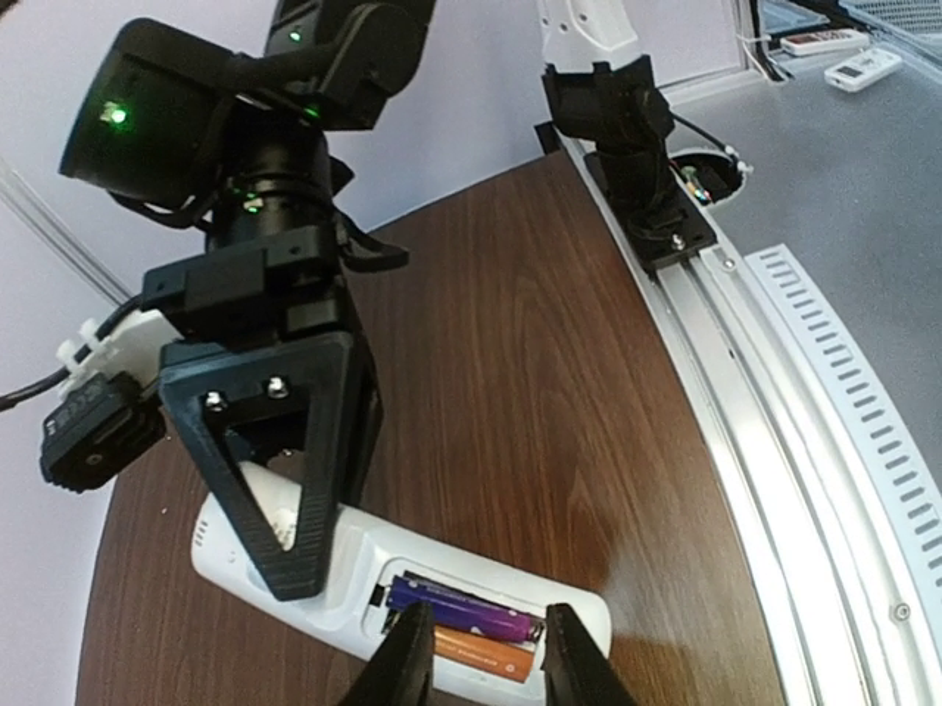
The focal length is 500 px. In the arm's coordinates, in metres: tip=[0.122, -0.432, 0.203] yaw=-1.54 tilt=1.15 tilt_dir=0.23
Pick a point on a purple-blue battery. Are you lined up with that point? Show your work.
Purple-blue battery: pixel (459, 611)
Where the gripper would land if lowered straight down: (631, 667)
Gap right in the image: about -0.025 m
Gap up in the image: about 0.011 m
Image right, in the arm's axes = (cos(yaw), sin(yaw)) = (cos(-1.54), sin(-1.54)) = (0.031, -1.000)
Image up, in the arm's axes = (-sin(yaw), cos(yaw)) = (1.000, 0.031)
Move = gap right * image right + gap up * image up = -0.025 * (0.031, -1.000) + 0.011 * (1.000, 0.031) = (0.010, 0.025) m
New position = tip + move = (0.122, -0.432) + (0.010, 0.025) = (0.132, -0.407) m
Length of the move = sqrt(0.010^2 + 0.025^2) = 0.027 m
Lined up (within 0.02 m)? 0.027 >= 0.02, so no
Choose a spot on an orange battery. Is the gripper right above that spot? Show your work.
Orange battery: pixel (495, 658)
Where the gripper would land if lowered straight down: (631, 667)
Gap right in the image: about -0.018 m
Gap up in the image: about -0.002 m
Image right, in the arm's axes = (cos(yaw), sin(yaw)) = (cos(-1.54), sin(-1.54)) = (0.031, -1.000)
Image up, in the arm's axes = (-sin(yaw), cos(yaw)) = (1.000, 0.031)
Move = gap right * image right + gap up * image up = -0.018 * (0.031, -1.000) + (-0.002) * (1.000, 0.031) = (-0.003, 0.018) m
New position = tip + move = (0.122, -0.432) + (-0.003, 0.018) = (0.119, -0.414) m
Length of the move = sqrt((-0.003)^2 + 0.018^2) = 0.018 m
Lined up (within 0.02 m)? 0.018 < 0.02, so yes
